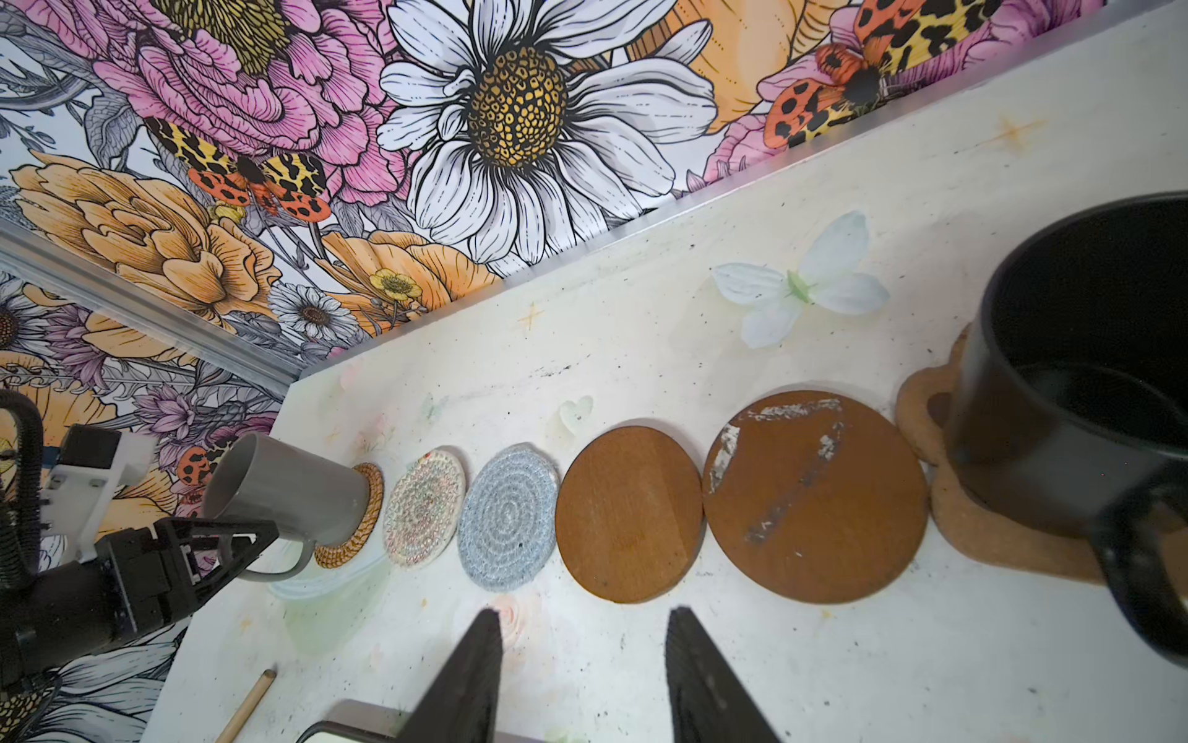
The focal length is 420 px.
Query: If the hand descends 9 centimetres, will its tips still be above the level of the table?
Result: Yes
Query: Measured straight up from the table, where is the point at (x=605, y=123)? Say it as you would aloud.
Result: Eight centimetres
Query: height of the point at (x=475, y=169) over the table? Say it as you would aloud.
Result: Eleven centimetres
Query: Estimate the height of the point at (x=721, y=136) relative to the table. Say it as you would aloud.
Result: Two centimetres
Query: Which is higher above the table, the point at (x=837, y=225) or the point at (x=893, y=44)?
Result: The point at (x=893, y=44)
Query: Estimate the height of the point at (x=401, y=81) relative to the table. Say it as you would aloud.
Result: Nineteen centimetres
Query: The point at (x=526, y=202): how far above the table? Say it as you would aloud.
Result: Five centimetres
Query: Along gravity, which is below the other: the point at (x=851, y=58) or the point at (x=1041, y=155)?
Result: The point at (x=1041, y=155)
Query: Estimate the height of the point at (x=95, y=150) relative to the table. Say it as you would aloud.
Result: Thirty-one centimetres
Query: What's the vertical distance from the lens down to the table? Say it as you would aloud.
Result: Twenty-six centimetres
